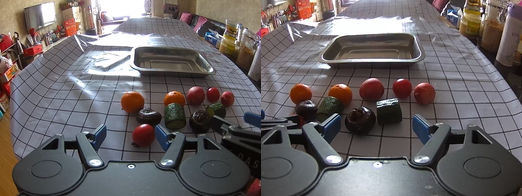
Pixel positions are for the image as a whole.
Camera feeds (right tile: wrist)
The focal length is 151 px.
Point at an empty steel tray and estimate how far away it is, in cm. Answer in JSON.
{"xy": [421, 52], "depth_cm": 33.2}
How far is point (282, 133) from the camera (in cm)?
6.8
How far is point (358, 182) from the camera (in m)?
0.044
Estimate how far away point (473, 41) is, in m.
0.463
